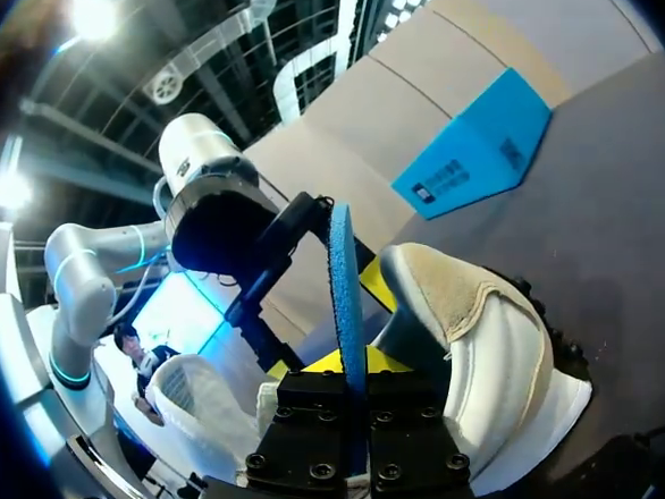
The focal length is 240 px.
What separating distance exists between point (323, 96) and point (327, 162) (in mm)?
628

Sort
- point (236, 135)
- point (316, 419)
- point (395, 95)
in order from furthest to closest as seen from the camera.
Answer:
point (236, 135), point (395, 95), point (316, 419)

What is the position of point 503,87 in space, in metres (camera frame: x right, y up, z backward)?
(0.302, 0.310, -0.280)

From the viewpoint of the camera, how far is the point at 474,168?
0.328m

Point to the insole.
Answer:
(346, 287)

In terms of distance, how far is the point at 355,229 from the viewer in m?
1.663

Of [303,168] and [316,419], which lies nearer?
[316,419]

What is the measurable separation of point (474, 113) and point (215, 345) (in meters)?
2.110

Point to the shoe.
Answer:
[490, 345]

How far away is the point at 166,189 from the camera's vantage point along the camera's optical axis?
0.265 metres

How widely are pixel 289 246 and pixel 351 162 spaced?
173.3 cm

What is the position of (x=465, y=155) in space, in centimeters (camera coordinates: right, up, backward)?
(21.1, 15.6, -32.2)

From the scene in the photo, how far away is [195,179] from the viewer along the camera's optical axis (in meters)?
0.137

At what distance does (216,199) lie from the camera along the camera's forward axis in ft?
0.440

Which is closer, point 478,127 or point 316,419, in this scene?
point 316,419

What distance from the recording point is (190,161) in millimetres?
201

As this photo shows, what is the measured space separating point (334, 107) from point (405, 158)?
0.728 m

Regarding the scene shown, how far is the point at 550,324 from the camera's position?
0.338 ft

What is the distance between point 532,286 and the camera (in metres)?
0.143
